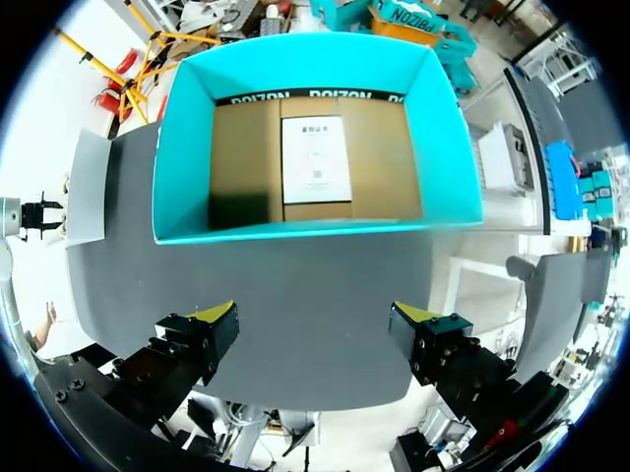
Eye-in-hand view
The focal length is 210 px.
what is distance of the white label at x=315, y=162 to the camera
A) 600 mm
B) 345 mm
B
Is distance camera to the spot at x=382, y=303 smaller than 200 mm?
A) Yes
B) No
B
Not the pixel distance, the real one: how far is the spot at x=339, y=93 from the white label at x=315, y=162?
A) 151 mm
B) 278 mm
A
How far away does the spot at x=339, y=93 sit from the point where this was shot?
A) 330 mm
B) 1408 mm
C) 681 mm
A
Along the viewing direction, how far away is the spot at x=347, y=270?
A) 181 mm
B) 351 mm
B
